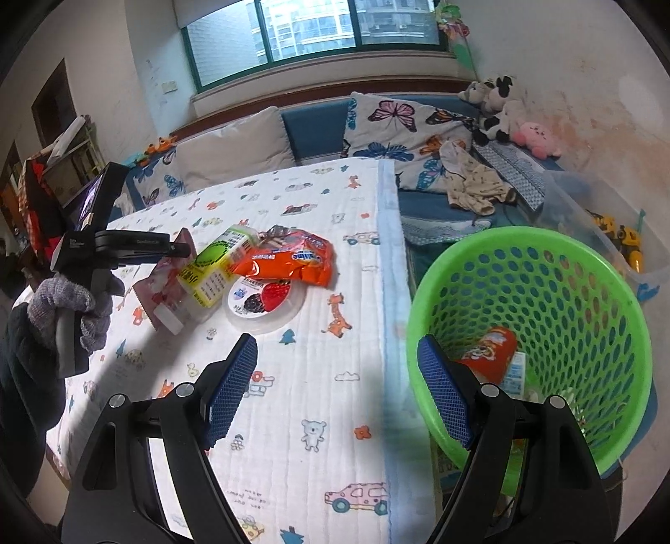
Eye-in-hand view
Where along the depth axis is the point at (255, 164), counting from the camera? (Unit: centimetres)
107.9 cm
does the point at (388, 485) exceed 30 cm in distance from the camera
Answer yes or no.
No
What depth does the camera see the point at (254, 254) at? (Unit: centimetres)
26.8 cm
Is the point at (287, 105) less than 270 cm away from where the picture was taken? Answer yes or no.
Yes
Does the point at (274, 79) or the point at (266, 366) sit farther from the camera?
The point at (274, 79)
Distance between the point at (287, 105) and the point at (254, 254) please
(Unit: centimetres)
138.5 cm
